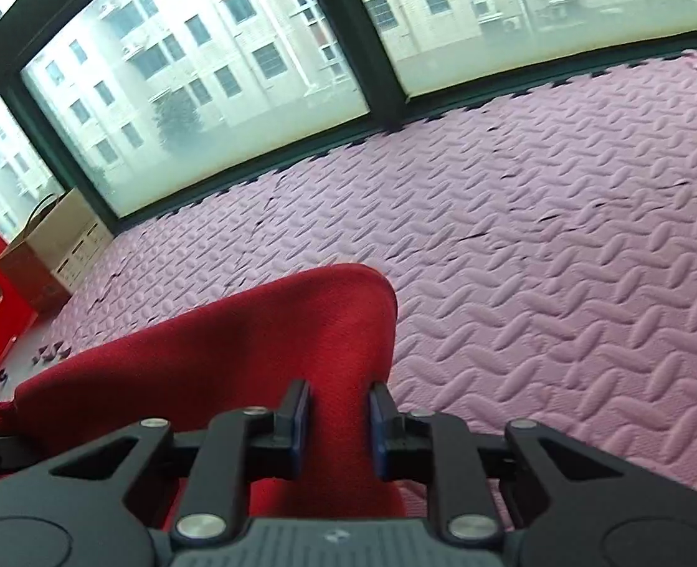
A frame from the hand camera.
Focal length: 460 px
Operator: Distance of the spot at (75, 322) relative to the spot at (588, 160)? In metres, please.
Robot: 0.687 m
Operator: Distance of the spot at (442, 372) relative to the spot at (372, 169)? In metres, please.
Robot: 0.322 m
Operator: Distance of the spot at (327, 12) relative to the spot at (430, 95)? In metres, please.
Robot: 0.183 m
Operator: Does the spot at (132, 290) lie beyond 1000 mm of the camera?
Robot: no
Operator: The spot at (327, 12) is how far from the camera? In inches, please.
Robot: 20.5 in
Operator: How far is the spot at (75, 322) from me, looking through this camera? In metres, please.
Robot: 0.604 m
